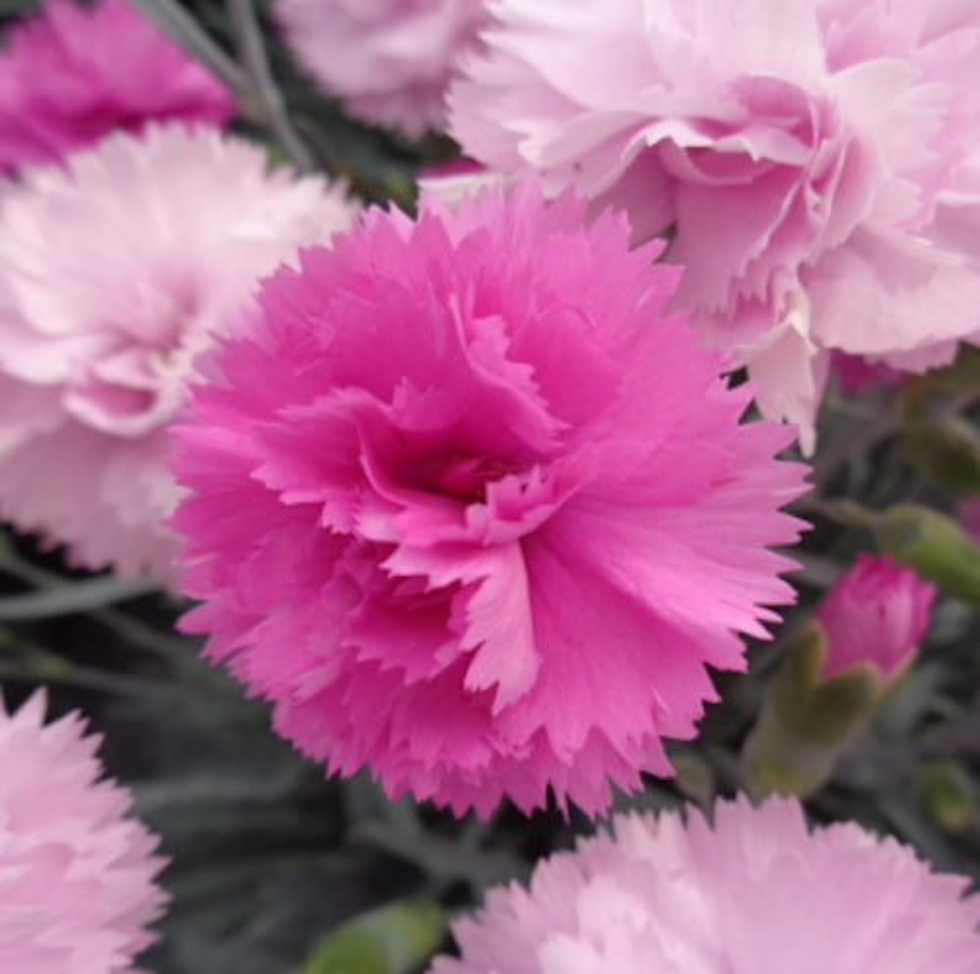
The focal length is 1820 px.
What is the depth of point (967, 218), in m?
0.13
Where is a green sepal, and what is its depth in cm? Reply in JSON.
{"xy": [810, 718], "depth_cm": 15.2}
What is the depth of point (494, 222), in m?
0.12
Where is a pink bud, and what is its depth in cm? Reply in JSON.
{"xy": [875, 616], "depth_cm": 14.6}
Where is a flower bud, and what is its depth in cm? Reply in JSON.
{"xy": [835, 675], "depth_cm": 14.8}
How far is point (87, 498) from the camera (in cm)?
17.0
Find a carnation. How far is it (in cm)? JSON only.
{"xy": [479, 506], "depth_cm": 11.5}
